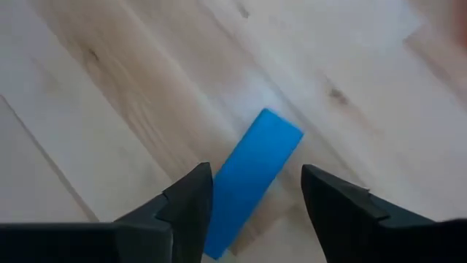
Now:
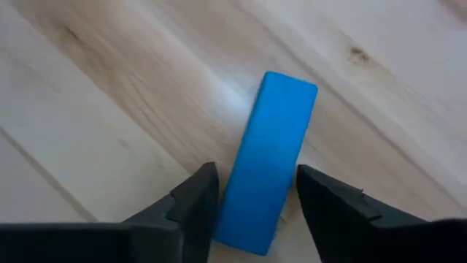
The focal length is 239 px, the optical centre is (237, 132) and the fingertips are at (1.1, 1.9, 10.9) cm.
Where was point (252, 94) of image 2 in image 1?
[239, 123]
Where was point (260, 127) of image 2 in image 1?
[245, 152]
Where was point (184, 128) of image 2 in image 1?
[176, 145]
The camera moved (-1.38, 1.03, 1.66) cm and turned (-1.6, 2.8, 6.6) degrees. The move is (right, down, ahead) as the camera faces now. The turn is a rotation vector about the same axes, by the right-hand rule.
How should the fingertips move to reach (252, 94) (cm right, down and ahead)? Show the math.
In image 1: (239, 123)
Lens distortion: small
Corrected for the turn = (239, 123) rotated by (1.6, -2.8, -6.6) degrees = (226, 117)
Parallax in x = 226 - 252 = -26 px
Pixels from centre = 226 - 237 = -11 px
Depth = (focal length · move right - pixels from centre · move ahead) / parallax = (239 · (-1.38) - (-11) · 1.66) / (-26) = (-329.82 - (-18.26)) / (-26) = -311.56 / (-26) = 12.0 cm
Right of the camera = (x - centre x) · depth / focal length = (252 - 237) · 12.0 / 239 = 0.8 cm
Down from the camera = (y - centre y) · depth / focal length = (94 - 132) · 12.0 / 239 = -1.9 cm
From the fingertips = (right, down, depth) - fingertips = (0.8, -1.9, 12.0) - (1.1, 1.9, 10.9) = (-0.3, -3.8, 1.1) cm
Between the fingers? no
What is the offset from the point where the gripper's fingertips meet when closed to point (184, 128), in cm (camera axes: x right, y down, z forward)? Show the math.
In image 1: (176, 145)
Lens distortion: small
Corrected for the turn = (176, 145) rotated by (1.6, -2.8, -6.6) degrees = (165, 146)
Parallax in x = 165 - 184 = -19 px
Pixels from centre = 165 - 237 = -72 px
Depth = (focal length · move right - pixels from centre · move ahead) / parallax = (239 · (-1.38) - (-72) · 1.66) / (-19) = (-329.82 - (-119.52)) / (-19) = -210.3 / (-19) = 11.1 cm
Right of the camera = (x - centre x) · depth / focal length = (184 - 237) · 11.1 / 239 = -2.5 cm
Down from the camera = (y - centre y) · depth / focal length = (128 - 132) · 11.1 / 239 = -0.2 cm
From the fingertips = (right, down, depth) - fingertips = (-2.5, -0.2, 11.1) - (1.1, 1.9, 10.9) = (-3.6, -2.1, 0.2) cm
Between the fingers? no
